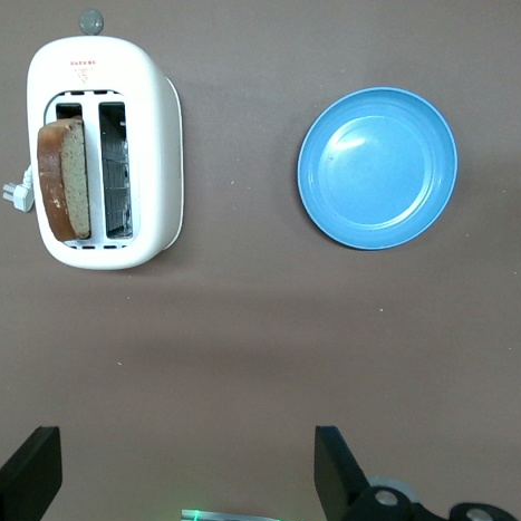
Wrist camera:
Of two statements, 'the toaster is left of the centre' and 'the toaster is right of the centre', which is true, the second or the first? the first
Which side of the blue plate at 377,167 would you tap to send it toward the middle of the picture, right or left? right
